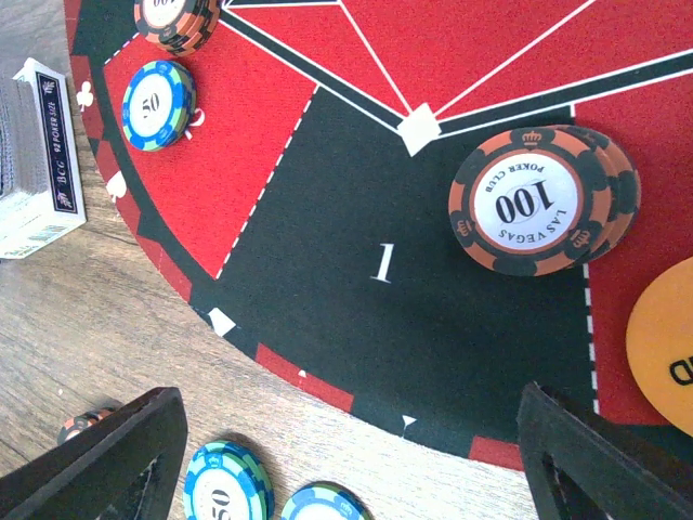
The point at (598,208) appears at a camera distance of 10 centimetres.
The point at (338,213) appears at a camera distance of 15 centimetres.
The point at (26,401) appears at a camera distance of 24 centimetres.
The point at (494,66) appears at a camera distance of 13 centimetres.
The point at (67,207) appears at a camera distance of 22 centimetres.
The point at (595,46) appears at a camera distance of 12 centimetres.
